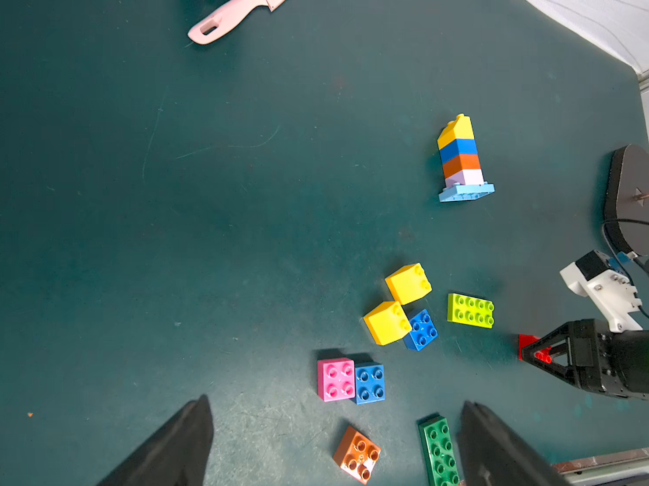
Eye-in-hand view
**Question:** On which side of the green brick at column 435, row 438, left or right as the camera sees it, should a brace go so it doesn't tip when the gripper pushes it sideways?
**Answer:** Right.

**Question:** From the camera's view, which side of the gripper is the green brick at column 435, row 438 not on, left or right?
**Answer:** Left.

